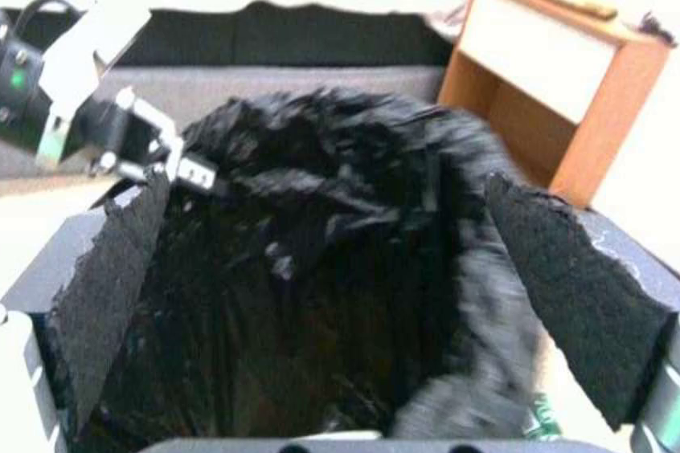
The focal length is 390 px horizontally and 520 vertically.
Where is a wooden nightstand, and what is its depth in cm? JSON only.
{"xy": [559, 78], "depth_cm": 93.8}
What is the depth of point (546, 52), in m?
0.953
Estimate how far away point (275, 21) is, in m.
0.901
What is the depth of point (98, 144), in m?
0.253
